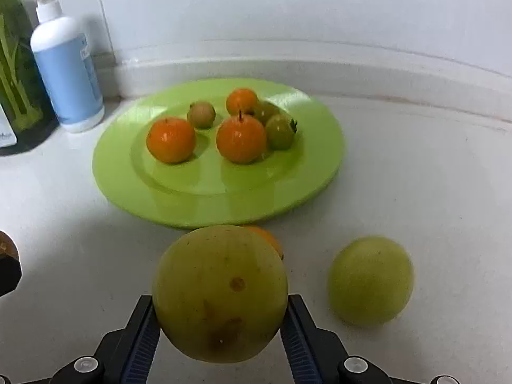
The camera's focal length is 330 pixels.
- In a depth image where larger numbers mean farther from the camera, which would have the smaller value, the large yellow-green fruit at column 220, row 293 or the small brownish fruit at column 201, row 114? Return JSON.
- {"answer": "the large yellow-green fruit"}
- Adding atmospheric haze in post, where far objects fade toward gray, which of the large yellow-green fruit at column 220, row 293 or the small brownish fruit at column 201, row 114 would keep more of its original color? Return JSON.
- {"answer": "the large yellow-green fruit"}
